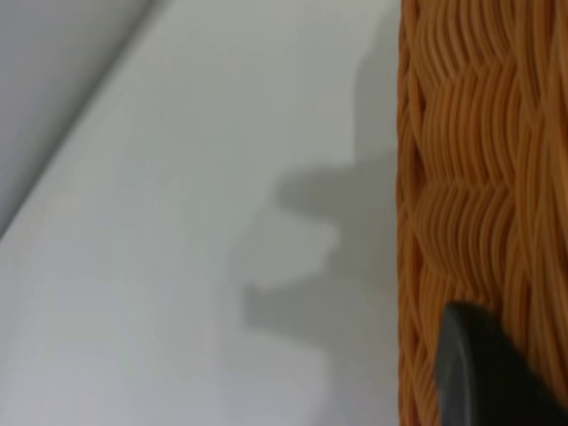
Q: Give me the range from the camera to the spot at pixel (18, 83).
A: It's roughly 32.0cm from the lens.
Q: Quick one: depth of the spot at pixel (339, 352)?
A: 32.3cm, roughly.
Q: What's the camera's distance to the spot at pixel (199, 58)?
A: Looks like 34.2cm.
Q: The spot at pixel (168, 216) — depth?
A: Roughly 34.1cm from the viewpoint.
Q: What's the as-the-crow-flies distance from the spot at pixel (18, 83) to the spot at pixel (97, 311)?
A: Best guess: 14.5cm.
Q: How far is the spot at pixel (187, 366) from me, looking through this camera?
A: 33.8cm, roughly.
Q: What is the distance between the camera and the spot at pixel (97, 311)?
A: Maybe 34.8cm.
